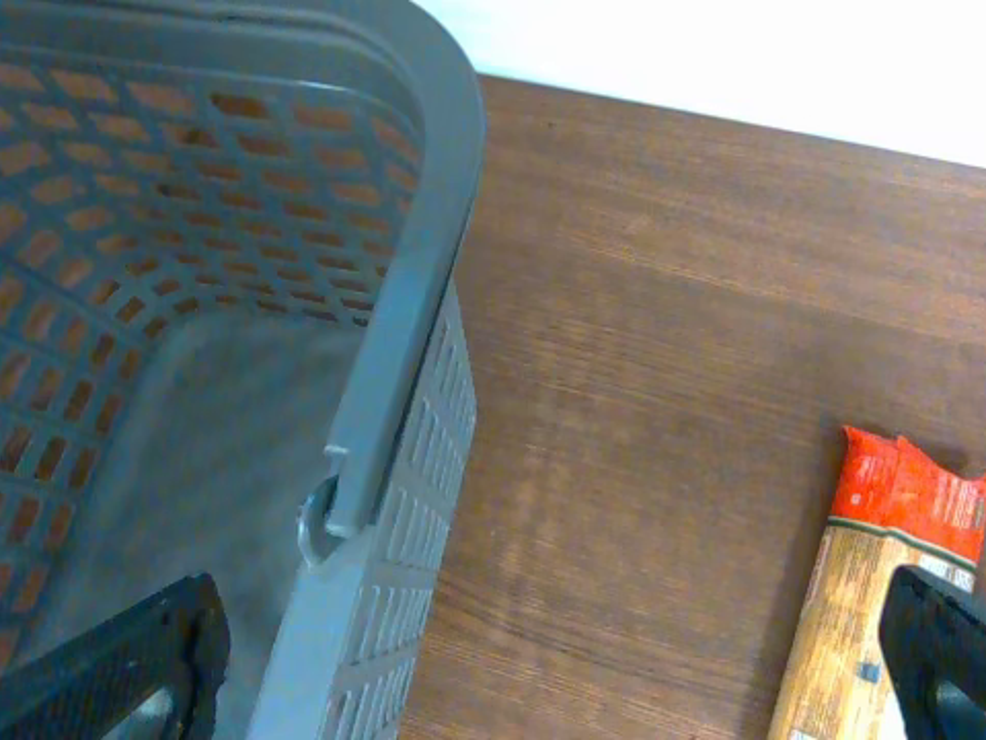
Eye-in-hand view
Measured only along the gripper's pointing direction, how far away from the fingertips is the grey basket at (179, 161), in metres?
0.26 metres
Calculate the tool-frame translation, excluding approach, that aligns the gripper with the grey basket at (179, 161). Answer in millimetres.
left by 181 millimetres, up by 23 millimetres
